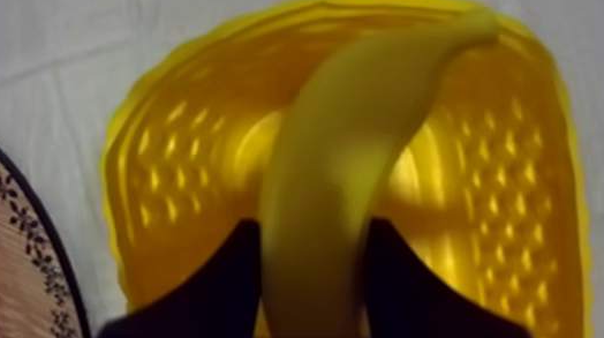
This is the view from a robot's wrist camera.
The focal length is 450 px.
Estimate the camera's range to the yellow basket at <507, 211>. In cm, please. 21 centimeters.
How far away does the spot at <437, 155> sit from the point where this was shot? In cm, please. 25 centimeters.
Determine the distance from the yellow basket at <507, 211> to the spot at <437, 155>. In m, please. 0.06 meters.
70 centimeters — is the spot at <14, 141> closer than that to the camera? Yes.
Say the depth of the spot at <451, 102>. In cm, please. 23 centimeters.
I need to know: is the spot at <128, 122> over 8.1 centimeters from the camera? Yes.
